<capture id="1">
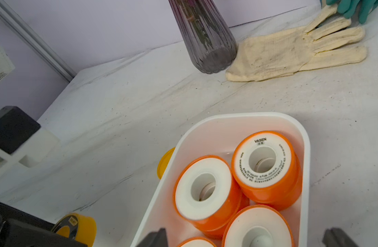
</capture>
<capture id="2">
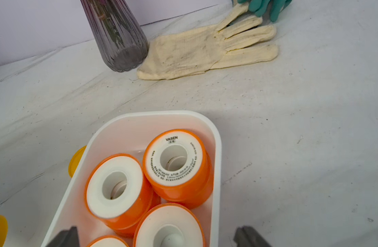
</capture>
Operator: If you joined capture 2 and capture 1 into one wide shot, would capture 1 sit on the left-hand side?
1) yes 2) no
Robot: 1)
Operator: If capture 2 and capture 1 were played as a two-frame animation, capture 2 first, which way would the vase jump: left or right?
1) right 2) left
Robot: 1)
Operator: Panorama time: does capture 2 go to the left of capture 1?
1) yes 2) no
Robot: 2)
